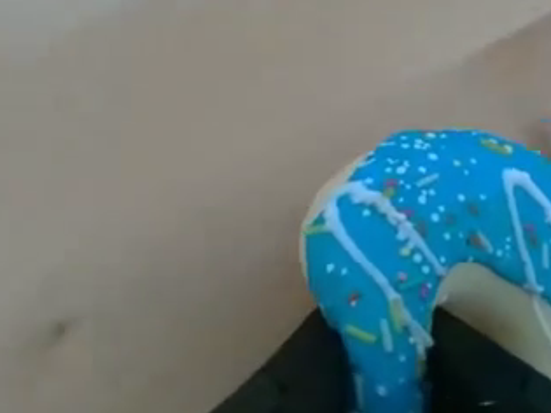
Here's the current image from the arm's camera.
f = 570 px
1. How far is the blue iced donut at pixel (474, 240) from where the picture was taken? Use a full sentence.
The distance between the lens and the blue iced donut at pixel (474, 240) is 3.6 in.
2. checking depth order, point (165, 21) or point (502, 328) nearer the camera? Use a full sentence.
Comparing point (165, 21) and point (502, 328), the smaller distance from the camera belongs to point (502, 328).
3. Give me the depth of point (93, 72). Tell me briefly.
The camera sees point (93, 72) at a depth of 5.7 in.
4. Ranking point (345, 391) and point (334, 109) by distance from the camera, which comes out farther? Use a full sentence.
Of point (345, 391) and point (334, 109), the more remote from the camera is point (334, 109).
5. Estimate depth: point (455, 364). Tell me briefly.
The image puts point (455, 364) at a depth of 3.0 in.
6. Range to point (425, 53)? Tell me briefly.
The camera is separated from point (425, 53) by 6.3 in.
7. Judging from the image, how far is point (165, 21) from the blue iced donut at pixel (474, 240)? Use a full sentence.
Taking depth into account, point (165, 21) and the blue iced donut at pixel (474, 240) are 4.0 in apart.
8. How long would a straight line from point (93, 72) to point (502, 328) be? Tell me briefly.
As the crow flies, point (93, 72) to point (502, 328) is 4.4 in.
